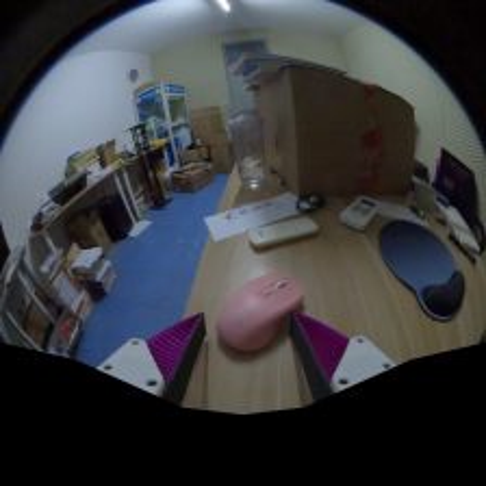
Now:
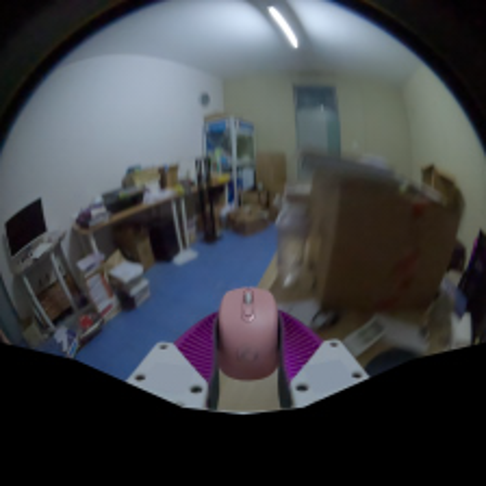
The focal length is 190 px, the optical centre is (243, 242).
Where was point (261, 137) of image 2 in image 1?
[193, 97]
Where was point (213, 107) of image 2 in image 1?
[142, 80]
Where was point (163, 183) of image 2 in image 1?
[103, 161]
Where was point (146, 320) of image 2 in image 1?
[119, 302]
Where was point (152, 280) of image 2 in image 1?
[114, 260]
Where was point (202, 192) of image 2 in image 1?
[143, 159]
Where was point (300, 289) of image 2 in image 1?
[270, 189]
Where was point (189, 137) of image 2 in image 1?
[122, 113]
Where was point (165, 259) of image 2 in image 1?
[121, 236]
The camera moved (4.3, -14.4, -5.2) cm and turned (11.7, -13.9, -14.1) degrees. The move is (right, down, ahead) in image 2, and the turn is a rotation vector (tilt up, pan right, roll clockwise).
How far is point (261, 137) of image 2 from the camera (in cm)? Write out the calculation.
Match in image 1: (193, 97)
Lens distortion: too large to triangulate
Depth by eye ≈ 339.0 cm
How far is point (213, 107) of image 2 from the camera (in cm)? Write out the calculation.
Match in image 1: (142, 80)
Lens distortion: too large to triangulate
Depth by eye ≈ 312.8 cm
